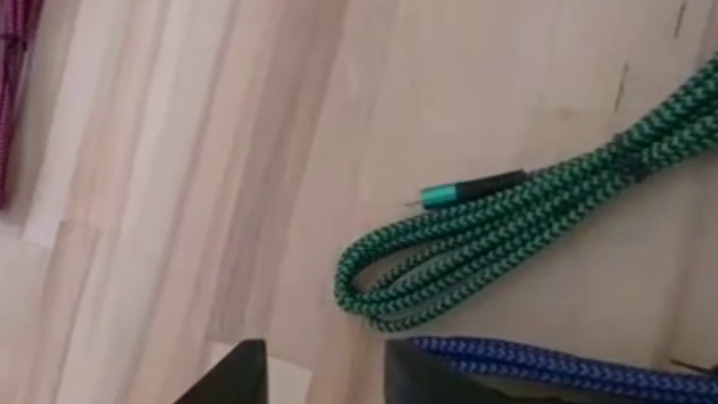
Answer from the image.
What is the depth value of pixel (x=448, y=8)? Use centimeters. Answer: About 21.8 centimeters
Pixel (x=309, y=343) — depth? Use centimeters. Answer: About 20.8 centimeters
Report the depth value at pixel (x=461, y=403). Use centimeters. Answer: About 7.9 centimeters
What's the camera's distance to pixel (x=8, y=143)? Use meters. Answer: About 0.288 meters
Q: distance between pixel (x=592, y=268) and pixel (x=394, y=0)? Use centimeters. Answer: About 11.0 centimeters
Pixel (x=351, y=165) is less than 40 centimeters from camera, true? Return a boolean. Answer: True
